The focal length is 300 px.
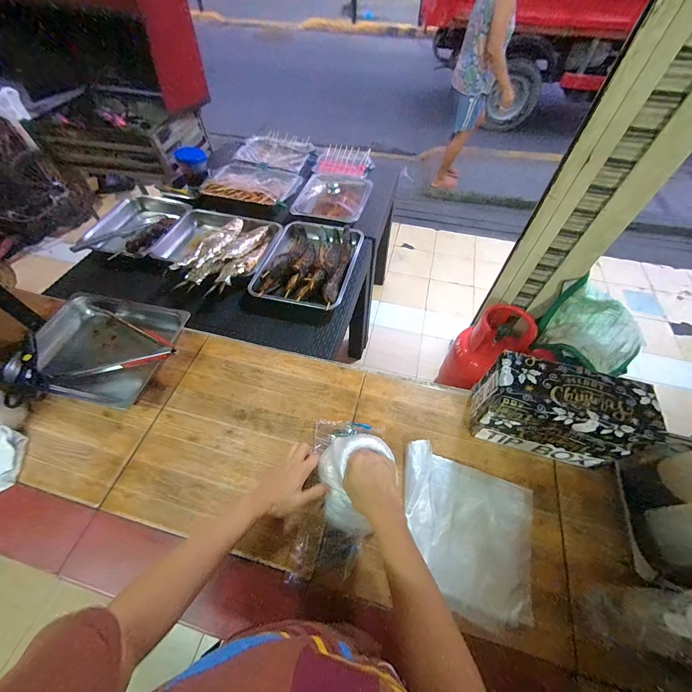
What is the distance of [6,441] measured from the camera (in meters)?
0.59

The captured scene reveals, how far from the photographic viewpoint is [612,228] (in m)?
1.02

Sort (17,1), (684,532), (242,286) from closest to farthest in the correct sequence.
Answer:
(684,532) → (242,286) → (17,1)

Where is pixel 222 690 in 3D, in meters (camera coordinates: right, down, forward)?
(-0.085, 0.235, 0.206)

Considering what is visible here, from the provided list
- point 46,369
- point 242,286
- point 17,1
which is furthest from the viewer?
point 17,1

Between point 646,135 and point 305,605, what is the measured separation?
1.37 metres

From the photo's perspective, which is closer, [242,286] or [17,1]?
[242,286]

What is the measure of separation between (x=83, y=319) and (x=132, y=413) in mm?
327

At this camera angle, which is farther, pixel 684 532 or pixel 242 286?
pixel 242 286

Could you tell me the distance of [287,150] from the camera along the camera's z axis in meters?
1.59

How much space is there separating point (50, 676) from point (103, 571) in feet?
1.32

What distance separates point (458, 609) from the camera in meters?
0.48

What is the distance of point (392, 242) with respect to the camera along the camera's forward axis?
8.708 ft

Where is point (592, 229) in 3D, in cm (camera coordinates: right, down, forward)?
(85.4, -40.4, 104.4)

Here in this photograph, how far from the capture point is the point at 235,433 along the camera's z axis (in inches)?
24.29

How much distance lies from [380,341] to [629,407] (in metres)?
1.40

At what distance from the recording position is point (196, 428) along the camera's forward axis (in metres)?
0.62

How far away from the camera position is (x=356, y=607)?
47.8cm

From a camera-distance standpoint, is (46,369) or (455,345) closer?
(46,369)

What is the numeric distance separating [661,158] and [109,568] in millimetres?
1643

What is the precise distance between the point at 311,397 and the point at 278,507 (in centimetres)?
23.6

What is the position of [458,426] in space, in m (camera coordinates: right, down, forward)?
(0.237, 0.170, 0.636)

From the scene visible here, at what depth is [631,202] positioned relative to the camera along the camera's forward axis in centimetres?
95.0
